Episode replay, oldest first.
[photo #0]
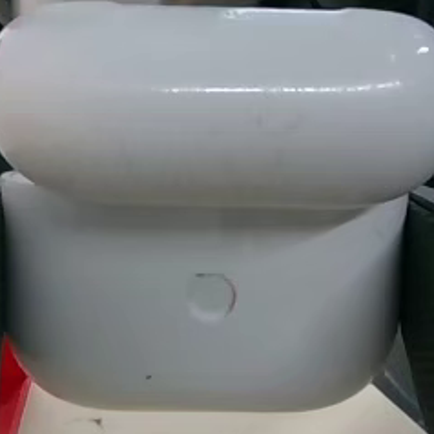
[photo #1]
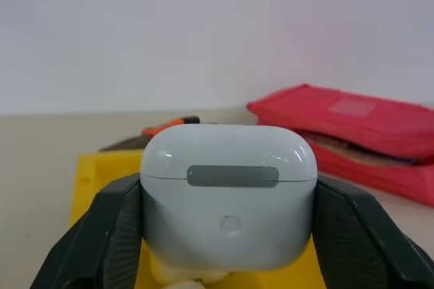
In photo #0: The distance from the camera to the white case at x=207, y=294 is 0.086 m.
